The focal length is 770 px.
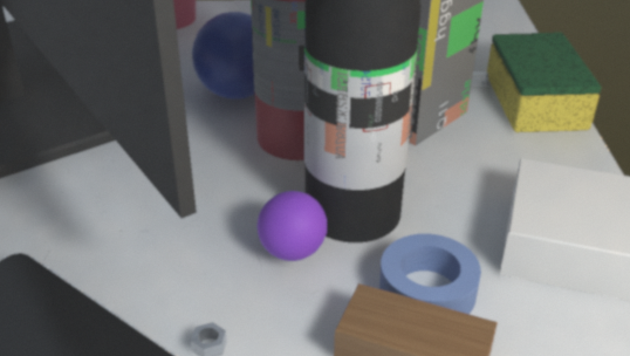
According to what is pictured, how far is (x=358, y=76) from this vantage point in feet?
1.28

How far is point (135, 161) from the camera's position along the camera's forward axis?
1.260 feet

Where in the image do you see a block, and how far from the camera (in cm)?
(415, 342), 36.8 cm

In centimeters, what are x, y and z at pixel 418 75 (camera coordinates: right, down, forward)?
(6.8, -6.7, 50.8)

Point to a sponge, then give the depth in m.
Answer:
(542, 82), 0.539 m

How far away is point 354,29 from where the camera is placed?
0.38 meters

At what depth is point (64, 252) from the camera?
449mm

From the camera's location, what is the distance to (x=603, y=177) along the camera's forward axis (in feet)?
1.50

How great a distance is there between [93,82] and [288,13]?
12.6cm

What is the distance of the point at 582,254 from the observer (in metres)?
0.41

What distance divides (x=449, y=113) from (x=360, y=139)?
0.16 meters

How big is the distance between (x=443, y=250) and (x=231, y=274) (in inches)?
4.69

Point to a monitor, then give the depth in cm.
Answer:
(77,19), 38.5 cm

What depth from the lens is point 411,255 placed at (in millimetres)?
429

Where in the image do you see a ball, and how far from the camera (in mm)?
(292, 226), 419 mm

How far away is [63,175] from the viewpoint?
51.0cm

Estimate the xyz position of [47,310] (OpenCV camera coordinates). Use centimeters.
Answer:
(-14.0, 7.0, 40.0)
